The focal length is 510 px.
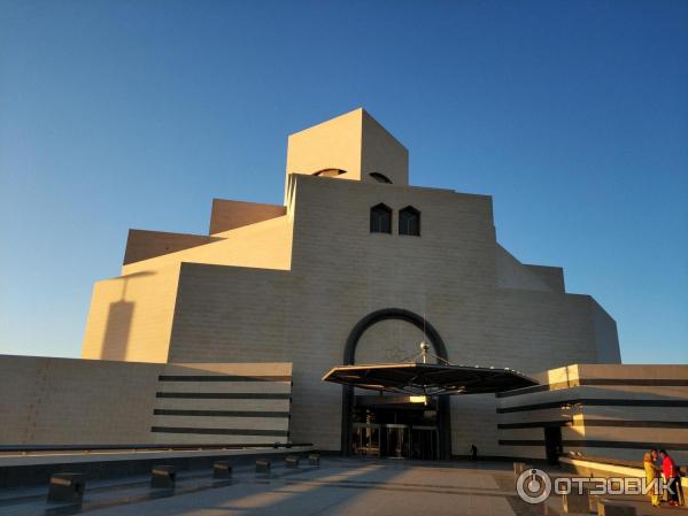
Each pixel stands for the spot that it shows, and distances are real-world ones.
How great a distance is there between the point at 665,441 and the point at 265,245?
28.6 m

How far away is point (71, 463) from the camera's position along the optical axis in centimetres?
1193

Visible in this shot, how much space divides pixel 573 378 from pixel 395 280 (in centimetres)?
1428

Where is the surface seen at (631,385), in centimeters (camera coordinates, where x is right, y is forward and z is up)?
(1505, 2669, -668)

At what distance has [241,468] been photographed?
19.4 m

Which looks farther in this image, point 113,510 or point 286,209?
point 286,209

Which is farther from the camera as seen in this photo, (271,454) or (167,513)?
(271,454)

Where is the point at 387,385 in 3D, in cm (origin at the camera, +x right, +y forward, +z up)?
(285, 3329, -834)

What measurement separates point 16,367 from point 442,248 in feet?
98.6

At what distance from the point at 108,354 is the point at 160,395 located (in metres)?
9.16

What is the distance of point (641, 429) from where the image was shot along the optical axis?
84.6ft

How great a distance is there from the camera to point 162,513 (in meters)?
9.06

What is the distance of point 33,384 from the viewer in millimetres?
31650

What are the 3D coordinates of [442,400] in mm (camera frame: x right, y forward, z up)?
(6898, 35541, -9943)

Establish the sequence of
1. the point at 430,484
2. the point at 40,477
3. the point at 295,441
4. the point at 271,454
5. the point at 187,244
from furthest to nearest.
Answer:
the point at 187,244 → the point at 295,441 → the point at 271,454 → the point at 430,484 → the point at 40,477

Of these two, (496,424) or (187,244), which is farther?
(187,244)

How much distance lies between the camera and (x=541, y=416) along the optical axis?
102 feet

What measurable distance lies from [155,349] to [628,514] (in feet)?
108

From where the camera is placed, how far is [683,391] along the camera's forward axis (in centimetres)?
2585

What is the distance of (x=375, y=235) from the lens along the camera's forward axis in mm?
39253

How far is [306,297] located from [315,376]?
563 centimetres

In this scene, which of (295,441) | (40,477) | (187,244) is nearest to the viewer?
(40,477)

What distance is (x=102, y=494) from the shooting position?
10.8 m
